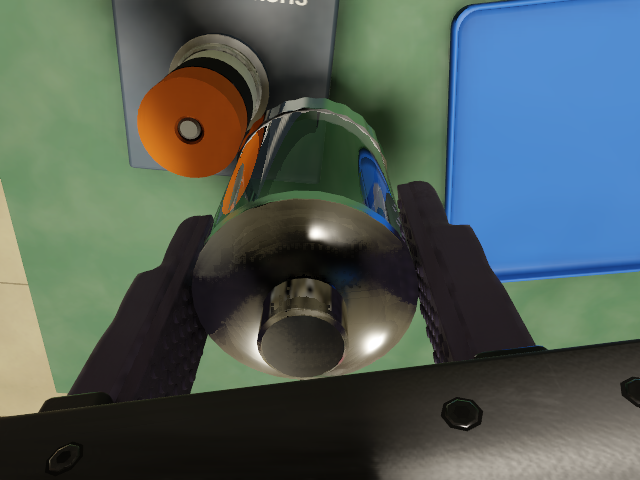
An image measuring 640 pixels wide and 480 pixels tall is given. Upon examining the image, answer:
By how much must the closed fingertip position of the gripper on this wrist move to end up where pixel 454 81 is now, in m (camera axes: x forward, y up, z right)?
(0.146, 0.094, 0.087)

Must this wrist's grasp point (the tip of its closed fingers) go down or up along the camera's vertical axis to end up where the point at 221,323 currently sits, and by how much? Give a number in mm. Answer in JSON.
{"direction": "down", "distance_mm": 25}

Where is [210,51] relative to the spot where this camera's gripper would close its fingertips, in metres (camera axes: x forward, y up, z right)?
(0.103, 0.096, -0.054)

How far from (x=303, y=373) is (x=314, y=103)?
10.0cm

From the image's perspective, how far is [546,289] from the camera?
39.7 cm

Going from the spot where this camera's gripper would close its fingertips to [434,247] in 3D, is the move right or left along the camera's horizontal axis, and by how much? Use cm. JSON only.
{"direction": "right", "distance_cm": 3.0}

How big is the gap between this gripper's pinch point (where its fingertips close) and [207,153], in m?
0.090

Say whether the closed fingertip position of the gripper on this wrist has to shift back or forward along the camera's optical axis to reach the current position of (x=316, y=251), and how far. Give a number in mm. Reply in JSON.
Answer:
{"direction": "back", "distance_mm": 45}

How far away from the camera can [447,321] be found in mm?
90

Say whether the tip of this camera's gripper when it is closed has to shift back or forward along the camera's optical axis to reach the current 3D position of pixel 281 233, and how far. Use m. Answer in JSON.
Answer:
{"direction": "back", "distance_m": 0.046}

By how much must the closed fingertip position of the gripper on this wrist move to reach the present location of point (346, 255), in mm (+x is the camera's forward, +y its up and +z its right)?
(-45, -8, 10)

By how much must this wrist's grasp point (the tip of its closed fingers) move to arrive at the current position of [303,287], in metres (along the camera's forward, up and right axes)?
(-0.044, -0.015, 0.000)

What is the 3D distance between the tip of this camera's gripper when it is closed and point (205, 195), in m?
0.218

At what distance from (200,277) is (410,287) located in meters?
0.051

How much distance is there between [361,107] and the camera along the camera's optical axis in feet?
1.051

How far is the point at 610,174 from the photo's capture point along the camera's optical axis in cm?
34.1

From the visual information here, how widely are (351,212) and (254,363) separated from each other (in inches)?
1.99

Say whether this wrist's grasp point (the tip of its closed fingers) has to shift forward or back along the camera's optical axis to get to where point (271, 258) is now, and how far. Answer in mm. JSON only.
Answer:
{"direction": "back", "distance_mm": 44}

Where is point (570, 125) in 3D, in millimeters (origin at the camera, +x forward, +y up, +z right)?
(323, 77, 167)

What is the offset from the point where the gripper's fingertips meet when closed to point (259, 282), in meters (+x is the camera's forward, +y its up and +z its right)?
(-0.041, -0.014, -0.010)
